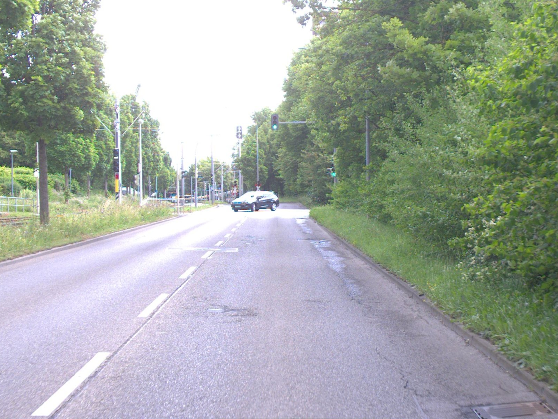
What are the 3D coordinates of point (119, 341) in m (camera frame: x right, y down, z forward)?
(-1.60, 1.31, 11.98)

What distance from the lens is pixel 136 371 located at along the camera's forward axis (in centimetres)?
1014

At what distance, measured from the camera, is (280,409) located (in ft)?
27.7

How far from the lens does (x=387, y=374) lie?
10085mm

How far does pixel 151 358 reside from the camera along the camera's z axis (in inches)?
431

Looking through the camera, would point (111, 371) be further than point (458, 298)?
No

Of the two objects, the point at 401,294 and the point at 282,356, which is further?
the point at 401,294

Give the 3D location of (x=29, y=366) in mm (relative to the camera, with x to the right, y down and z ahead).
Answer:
(-2162, 1348, 10376)

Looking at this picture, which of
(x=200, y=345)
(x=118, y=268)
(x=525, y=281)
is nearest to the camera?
(x=200, y=345)

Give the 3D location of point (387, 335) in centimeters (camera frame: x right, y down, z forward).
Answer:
(116, 134, 1283)

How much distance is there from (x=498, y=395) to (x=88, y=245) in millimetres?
23270

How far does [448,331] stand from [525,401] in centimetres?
425

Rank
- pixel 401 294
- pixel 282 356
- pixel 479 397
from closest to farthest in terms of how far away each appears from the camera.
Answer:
pixel 479 397 → pixel 282 356 → pixel 401 294

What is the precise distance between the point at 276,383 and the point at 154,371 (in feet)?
3.93

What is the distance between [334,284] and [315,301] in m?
3.28

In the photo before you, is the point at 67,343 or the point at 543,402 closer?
the point at 543,402

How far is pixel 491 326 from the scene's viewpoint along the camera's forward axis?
11.5m

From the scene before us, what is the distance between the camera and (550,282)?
40.2ft

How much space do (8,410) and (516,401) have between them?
3.65 m

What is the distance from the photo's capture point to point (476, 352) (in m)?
11.3

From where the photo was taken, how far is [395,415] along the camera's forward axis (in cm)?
821

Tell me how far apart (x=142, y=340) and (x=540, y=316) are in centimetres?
403

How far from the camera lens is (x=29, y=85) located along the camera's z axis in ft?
117
